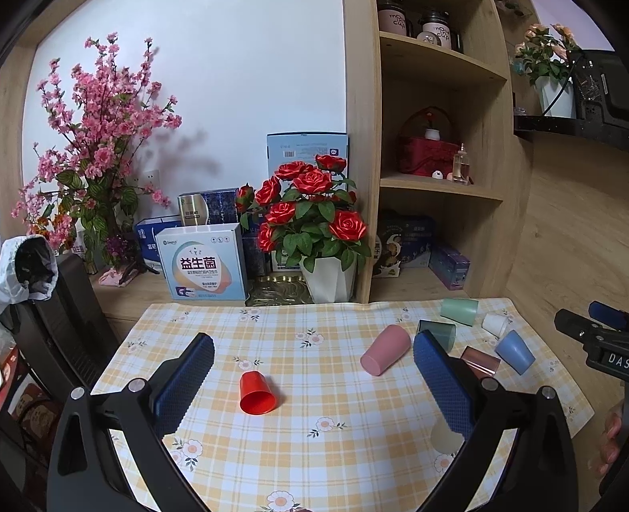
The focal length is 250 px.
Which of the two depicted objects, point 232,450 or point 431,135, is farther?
point 431,135

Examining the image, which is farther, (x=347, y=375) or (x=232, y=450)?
(x=347, y=375)

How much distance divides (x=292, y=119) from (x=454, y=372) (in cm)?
92.1

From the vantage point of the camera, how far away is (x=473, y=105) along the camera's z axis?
1.982 ft

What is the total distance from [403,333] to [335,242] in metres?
0.254

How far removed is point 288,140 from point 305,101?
18.7cm

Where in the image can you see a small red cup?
[256, 394]

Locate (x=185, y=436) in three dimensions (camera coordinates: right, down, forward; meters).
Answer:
(-0.230, 0.320, 0.304)

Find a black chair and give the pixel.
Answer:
[62,317]

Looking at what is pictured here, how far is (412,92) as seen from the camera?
28.87 inches

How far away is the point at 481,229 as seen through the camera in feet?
2.246

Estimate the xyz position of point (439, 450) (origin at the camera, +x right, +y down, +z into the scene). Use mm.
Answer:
(216, 331, 281)

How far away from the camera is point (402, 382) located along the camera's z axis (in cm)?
44.1

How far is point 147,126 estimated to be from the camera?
647mm

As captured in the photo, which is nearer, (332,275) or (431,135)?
(332,275)

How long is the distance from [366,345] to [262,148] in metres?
0.752

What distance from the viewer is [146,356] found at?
18.43 inches

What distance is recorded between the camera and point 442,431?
1.035 feet

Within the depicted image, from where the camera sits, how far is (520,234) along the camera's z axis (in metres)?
0.606
